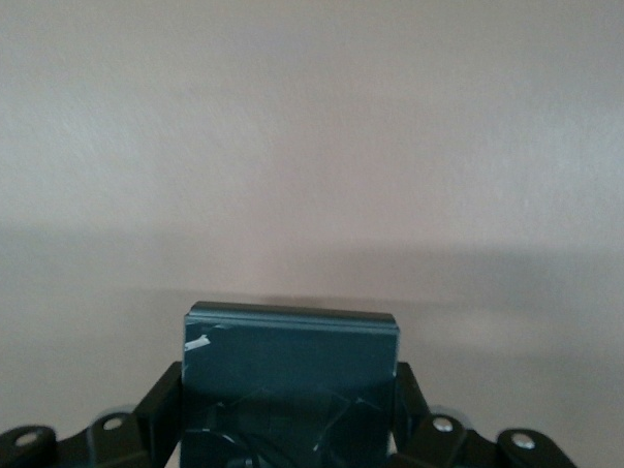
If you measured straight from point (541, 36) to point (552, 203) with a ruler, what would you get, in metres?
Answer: Around 0.082 m, point to point.
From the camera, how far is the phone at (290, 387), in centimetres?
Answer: About 13.0 cm.
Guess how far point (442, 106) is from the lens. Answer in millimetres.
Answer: Approximately 195 mm.
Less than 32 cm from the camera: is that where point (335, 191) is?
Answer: yes
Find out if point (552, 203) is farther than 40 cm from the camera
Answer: no
